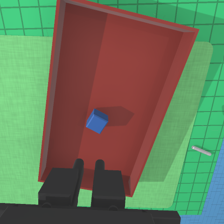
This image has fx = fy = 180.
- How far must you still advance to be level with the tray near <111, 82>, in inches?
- 3.1 in
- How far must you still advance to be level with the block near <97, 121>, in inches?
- 2.7 in
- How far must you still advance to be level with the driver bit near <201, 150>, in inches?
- 4.0 in
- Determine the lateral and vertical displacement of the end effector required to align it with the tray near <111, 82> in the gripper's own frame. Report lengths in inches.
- Right: 0.8 in, up: 2.8 in
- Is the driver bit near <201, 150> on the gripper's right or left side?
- Right
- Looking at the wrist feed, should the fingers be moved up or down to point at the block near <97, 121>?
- Up
